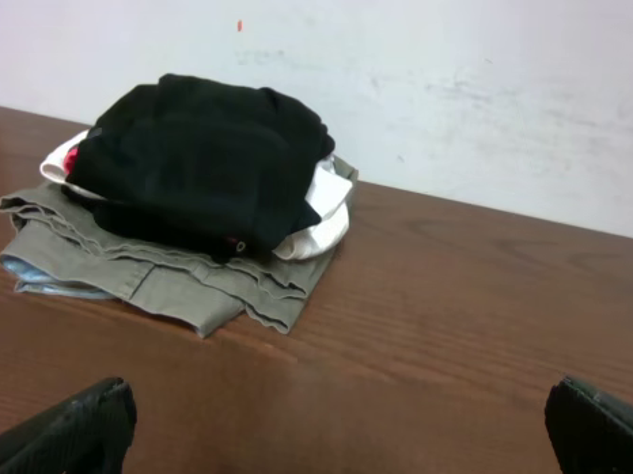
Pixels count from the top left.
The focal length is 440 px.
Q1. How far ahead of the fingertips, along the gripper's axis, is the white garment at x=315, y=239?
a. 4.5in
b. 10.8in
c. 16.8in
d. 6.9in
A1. b

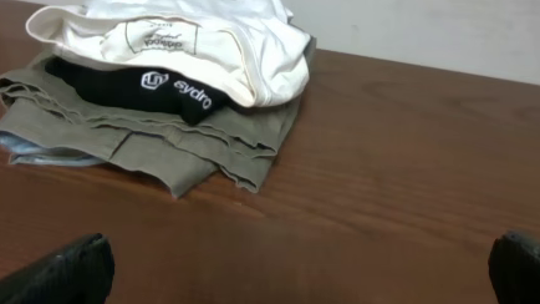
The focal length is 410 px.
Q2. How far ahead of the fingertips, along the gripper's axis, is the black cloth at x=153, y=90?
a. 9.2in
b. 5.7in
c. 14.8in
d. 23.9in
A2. a

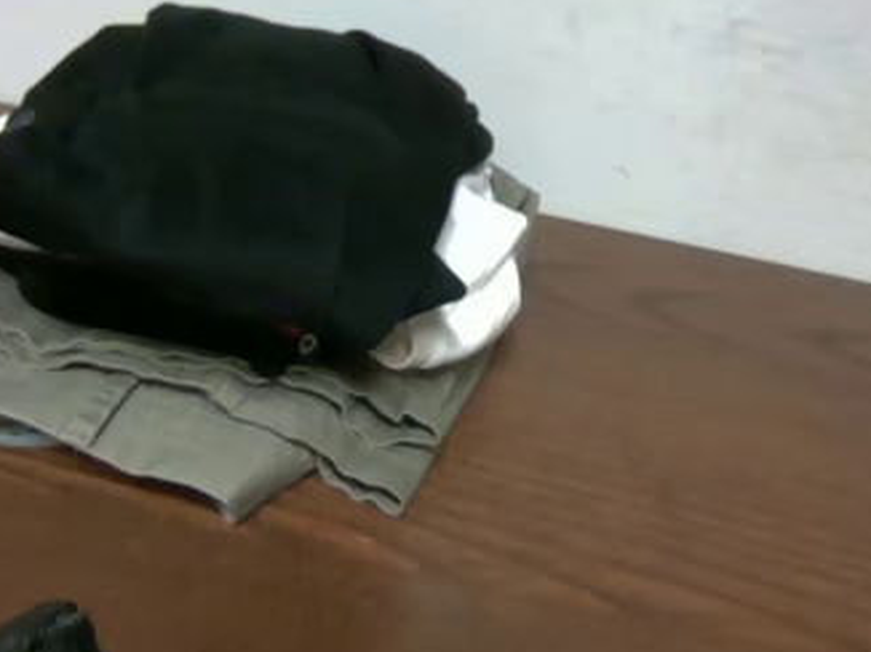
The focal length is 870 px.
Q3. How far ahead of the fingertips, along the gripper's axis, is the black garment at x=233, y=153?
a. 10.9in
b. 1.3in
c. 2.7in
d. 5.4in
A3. a

